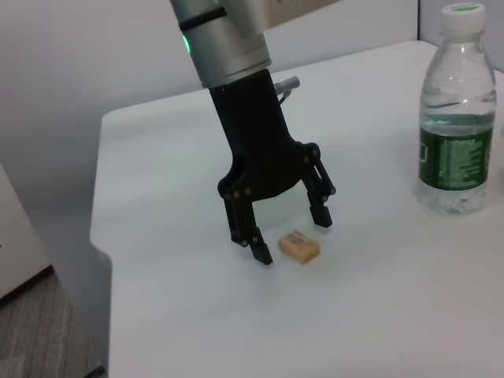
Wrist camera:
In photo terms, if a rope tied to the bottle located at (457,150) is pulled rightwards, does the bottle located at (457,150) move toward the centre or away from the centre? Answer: Away from the centre.
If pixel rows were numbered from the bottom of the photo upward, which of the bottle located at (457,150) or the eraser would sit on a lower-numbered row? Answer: The eraser.
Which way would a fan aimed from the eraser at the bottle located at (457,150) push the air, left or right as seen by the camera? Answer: Right.
